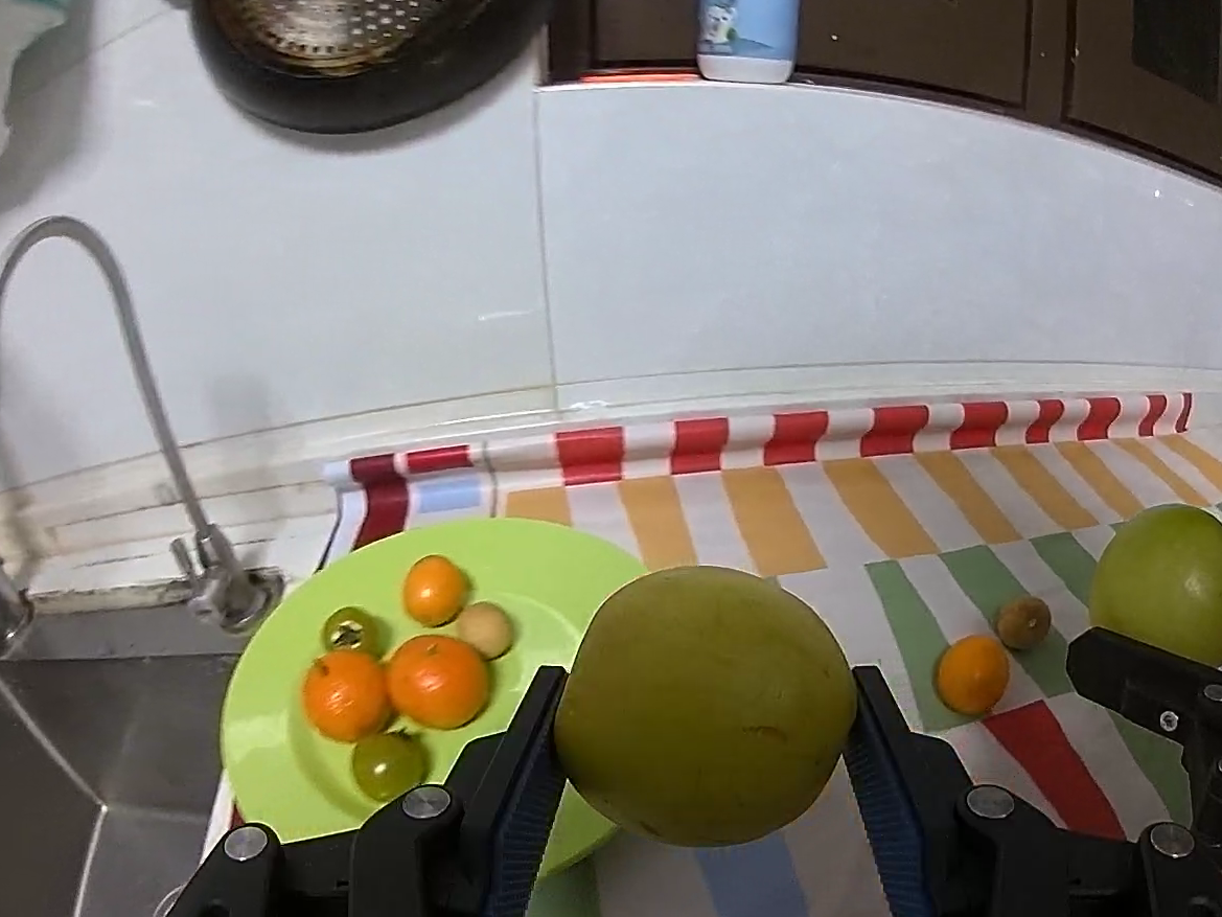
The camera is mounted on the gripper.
**Question:** Looking from the camera, on which side of the brownish little fruit at x=1023, y=622 would you fail to find the pale round fruit at x=485, y=629, right or left?
**Answer:** right

**Question:** To slide the brownish little fruit at x=1023, y=622 away from the centre of the photo, which side of it should I push, left or right?
**Answer:** left

**Question:** Which direction should a lid resting on the pale round fruit at x=485, y=629 be shifted in the image to cover the loose tangerine at x=973, y=671 instead, left or right?
**Answer:** right

**Question:** With image x growing to the right, if the target is the big yellow-green fruit at x=705, y=706 and the gripper is at the loose tangerine at x=973, y=671, is the error (target x minus gripper x) positive or negative?
**Answer:** negative

